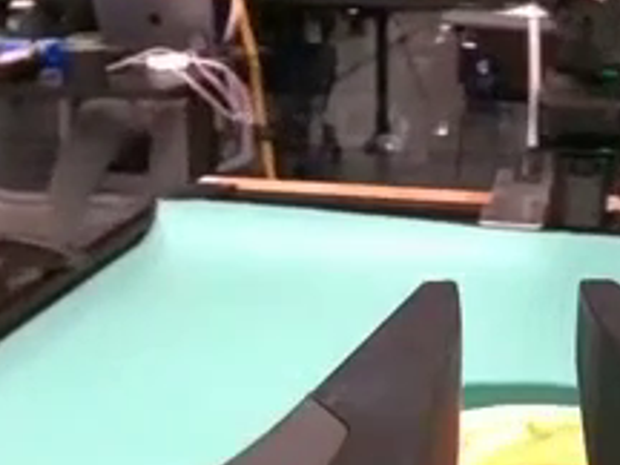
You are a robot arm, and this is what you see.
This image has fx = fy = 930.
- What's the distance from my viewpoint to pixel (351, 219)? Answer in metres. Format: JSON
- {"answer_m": 0.798}
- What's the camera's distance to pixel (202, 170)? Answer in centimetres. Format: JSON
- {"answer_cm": 245.1}
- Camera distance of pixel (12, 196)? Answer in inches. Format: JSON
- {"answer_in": 148.9}
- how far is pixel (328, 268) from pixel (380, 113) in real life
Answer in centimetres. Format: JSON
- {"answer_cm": 301.0}
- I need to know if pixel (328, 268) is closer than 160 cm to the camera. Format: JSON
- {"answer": true}
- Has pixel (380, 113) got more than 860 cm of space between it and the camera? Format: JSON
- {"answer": false}
